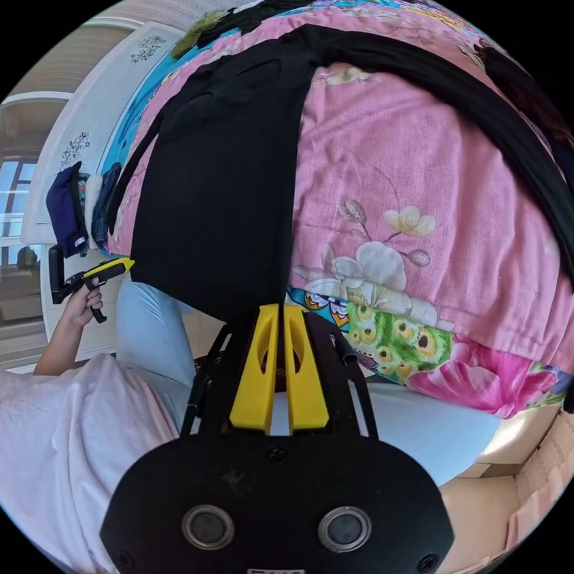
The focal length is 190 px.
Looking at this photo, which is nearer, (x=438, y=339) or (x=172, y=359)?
(x=438, y=339)

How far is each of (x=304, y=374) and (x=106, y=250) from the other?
1.06 metres

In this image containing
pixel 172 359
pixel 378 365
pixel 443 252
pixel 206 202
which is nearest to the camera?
pixel 443 252

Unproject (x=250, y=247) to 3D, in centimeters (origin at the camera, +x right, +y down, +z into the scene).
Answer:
(-4.5, -5.0, 23.4)

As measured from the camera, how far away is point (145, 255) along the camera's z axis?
349 millimetres

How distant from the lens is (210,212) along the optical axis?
260 mm

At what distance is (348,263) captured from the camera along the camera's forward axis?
19.3 centimetres

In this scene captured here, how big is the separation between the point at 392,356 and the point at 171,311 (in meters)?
0.54

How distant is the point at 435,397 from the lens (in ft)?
0.54

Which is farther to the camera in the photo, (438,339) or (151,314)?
(151,314)

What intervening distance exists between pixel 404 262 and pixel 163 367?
477 millimetres

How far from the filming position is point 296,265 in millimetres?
220

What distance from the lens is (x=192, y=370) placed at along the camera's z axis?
0.40m

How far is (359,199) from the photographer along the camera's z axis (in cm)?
18.0

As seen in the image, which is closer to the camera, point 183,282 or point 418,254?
point 418,254

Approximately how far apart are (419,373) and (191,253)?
0.36 meters

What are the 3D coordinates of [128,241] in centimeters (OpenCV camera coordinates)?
(-48.1, -15.3, 45.6)

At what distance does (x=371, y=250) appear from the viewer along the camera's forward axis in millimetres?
178

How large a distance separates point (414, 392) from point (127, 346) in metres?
0.58

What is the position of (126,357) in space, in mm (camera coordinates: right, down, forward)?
(-383, 160, 336)

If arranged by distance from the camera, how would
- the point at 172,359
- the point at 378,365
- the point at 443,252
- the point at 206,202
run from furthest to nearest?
the point at 172,359 > the point at 206,202 > the point at 378,365 > the point at 443,252

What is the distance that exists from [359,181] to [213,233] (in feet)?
0.66

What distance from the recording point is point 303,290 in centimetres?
22.8
